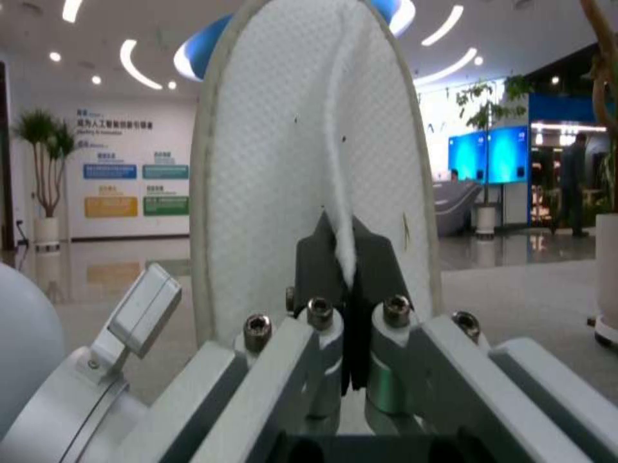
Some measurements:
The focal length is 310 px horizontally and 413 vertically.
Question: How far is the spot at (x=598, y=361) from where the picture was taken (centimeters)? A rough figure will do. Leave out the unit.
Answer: 131

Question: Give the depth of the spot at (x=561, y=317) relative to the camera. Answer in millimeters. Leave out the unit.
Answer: 1819

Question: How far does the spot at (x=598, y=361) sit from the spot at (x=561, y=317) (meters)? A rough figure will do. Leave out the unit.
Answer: 0.57

